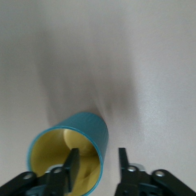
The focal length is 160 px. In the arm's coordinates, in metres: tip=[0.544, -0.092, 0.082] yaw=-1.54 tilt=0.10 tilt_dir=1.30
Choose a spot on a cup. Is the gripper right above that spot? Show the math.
Cup: at (50, 150)
Going straight down, the gripper lands at: (98, 155)
Error right in the image ≈ -0.068 m
Error up in the image ≈ -0.010 m (as if seen from straight overhead; perspective puts the point's pixel above the landing spot)
Image right, in the arm's axes = (cos(yaw), sin(yaw)) = (cos(-1.54), sin(-1.54)) = (0.031, -1.000)
Image up, in the arm's axes = (-sin(yaw), cos(yaw)) = (1.000, 0.031)
Move = error right × image right + error up × image up = -0.068 × (0.031, -1.000) + (-0.010) × (1.000, 0.031) = (-0.012, 0.068) m
Goal = tip + move = (0.544, -0.092) + (-0.012, 0.068) = (0.532, -0.024) m
Length of the move = √((-0.012)² + 0.068²) = 0.069 m
Lined up (within 0.02 m)? 0.069 ≥ 0.02, so no
